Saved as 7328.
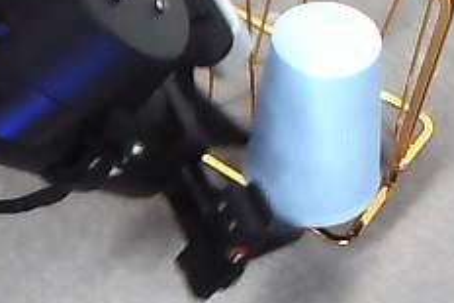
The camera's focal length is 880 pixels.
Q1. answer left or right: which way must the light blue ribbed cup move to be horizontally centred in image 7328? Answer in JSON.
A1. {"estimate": "left"}

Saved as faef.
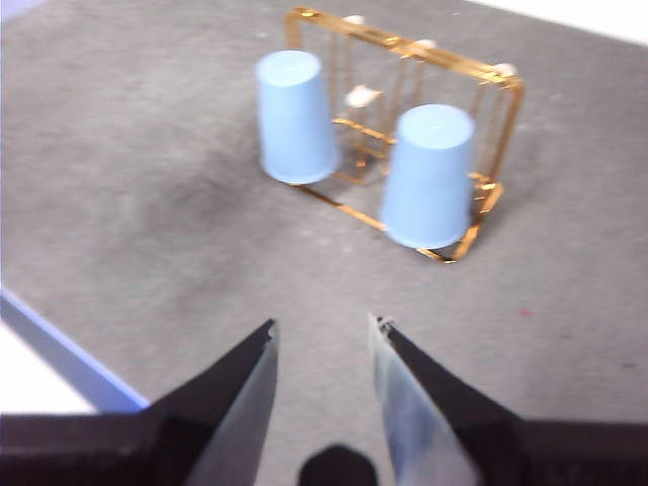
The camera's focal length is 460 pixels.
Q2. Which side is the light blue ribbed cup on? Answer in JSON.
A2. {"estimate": "right"}

